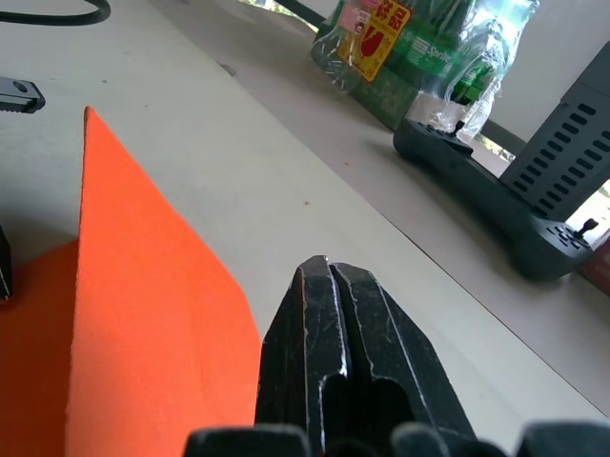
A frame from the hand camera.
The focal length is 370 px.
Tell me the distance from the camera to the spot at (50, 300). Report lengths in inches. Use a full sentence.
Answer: Judging by eye, the spot at (50, 300) is 5.4 inches from the camera.
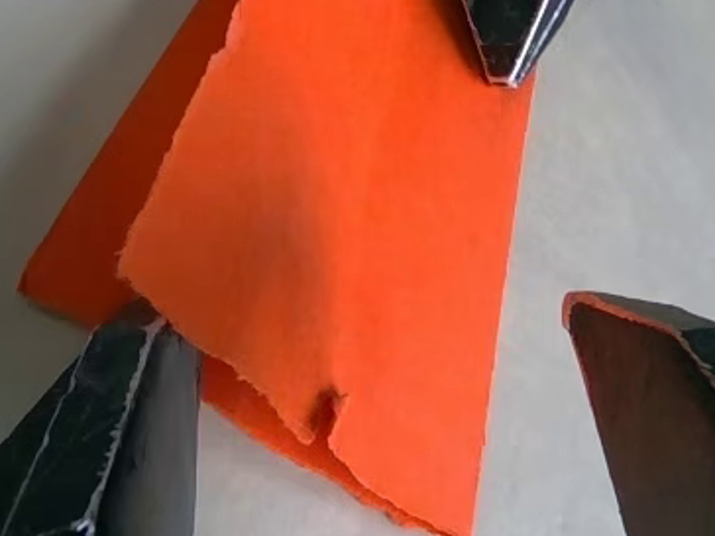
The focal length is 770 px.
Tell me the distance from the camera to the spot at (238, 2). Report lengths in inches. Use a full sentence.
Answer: Judging by eye, the spot at (238, 2) is 5.0 inches from the camera.
